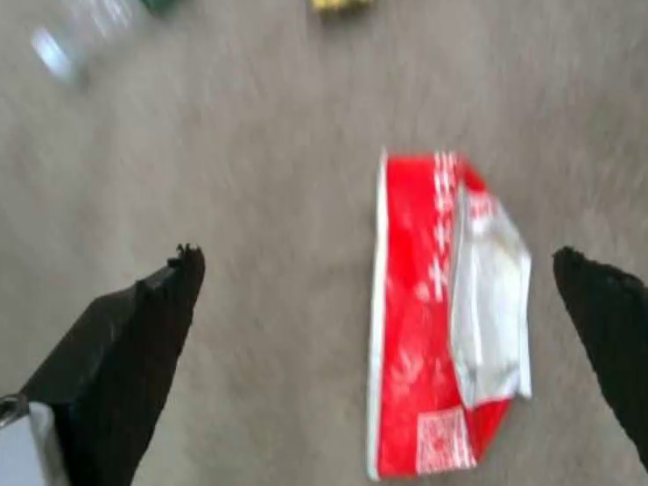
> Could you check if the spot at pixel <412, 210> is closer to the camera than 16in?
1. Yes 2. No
1
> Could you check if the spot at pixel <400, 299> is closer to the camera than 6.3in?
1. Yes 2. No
2
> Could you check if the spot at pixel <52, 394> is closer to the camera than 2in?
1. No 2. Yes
1
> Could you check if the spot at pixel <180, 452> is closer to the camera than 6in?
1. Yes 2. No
2
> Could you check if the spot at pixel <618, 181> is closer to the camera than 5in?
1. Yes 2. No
2
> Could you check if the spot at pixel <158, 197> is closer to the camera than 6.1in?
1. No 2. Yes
1
